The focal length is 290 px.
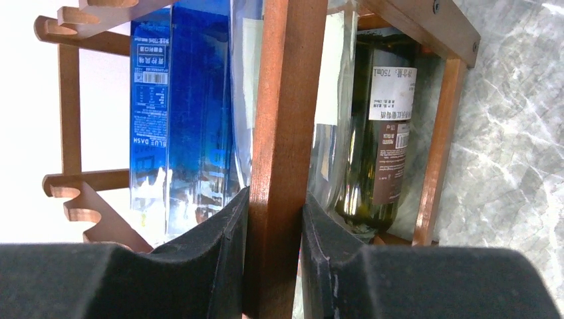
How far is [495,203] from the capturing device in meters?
0.263

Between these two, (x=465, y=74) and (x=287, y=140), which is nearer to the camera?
(x=287, y=140)

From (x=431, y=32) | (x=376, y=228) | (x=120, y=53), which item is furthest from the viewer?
(x=120, y=53)

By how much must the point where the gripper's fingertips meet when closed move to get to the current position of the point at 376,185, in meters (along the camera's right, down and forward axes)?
(0.090, 0.007, 0.123)

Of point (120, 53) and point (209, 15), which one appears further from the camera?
point (120, 53)

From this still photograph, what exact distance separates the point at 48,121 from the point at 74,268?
0.620 metres

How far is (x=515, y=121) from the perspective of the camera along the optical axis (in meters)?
0.249

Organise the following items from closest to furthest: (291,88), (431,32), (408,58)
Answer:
1. (291,88)
2. (431,32)
3. (408,58)

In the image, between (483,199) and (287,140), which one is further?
(483,199)

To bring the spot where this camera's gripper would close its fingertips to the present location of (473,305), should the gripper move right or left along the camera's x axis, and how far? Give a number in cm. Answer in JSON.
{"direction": "right", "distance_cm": 2.5}

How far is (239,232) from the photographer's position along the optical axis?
10.3 cm

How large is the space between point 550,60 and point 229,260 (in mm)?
295

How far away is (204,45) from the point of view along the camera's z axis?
23.8 centimetres

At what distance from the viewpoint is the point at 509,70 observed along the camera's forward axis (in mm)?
250

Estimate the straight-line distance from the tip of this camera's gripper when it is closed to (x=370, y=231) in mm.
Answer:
175

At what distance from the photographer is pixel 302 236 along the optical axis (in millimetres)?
100

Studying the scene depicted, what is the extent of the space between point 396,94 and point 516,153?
0.382 feet

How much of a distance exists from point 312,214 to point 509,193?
242 millimetres

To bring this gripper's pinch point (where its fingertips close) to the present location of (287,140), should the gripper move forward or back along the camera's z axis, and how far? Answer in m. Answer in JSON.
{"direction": "back", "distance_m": 0.038}

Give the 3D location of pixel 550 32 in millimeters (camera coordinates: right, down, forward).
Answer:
(213, -102, 231)

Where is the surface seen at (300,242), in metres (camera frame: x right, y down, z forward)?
(0.006, 0.036, 0.122)

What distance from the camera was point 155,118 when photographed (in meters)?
0.301

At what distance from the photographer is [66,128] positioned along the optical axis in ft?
1.259

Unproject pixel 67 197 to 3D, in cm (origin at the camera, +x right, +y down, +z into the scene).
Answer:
(-28.2, 5.0, 36.7)

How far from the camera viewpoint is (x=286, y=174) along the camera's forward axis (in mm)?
113

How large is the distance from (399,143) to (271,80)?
19.8cm

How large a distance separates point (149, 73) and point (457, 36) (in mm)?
288
